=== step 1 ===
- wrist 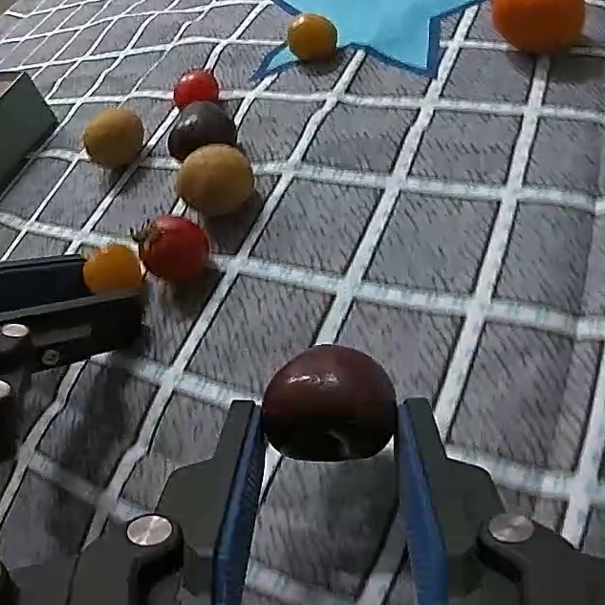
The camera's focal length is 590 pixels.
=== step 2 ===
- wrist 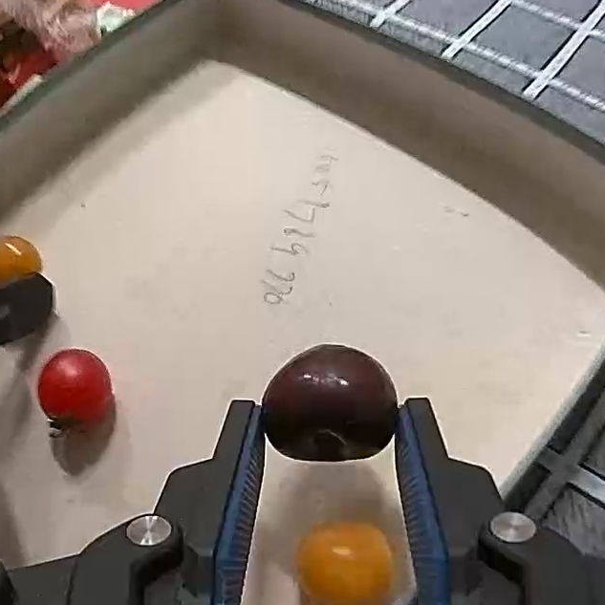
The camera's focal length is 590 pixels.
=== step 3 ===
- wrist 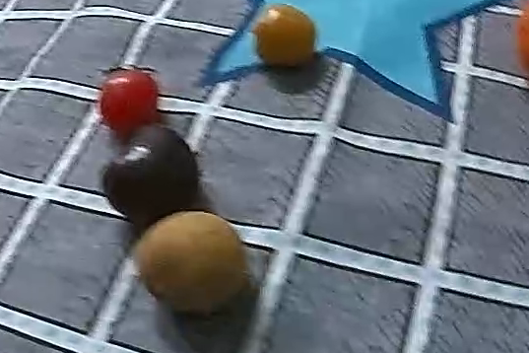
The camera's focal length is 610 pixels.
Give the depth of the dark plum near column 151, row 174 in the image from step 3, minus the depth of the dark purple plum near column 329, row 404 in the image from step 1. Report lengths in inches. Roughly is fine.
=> 2in
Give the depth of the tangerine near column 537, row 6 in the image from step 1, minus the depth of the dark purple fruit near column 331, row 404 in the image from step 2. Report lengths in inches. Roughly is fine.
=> 3in
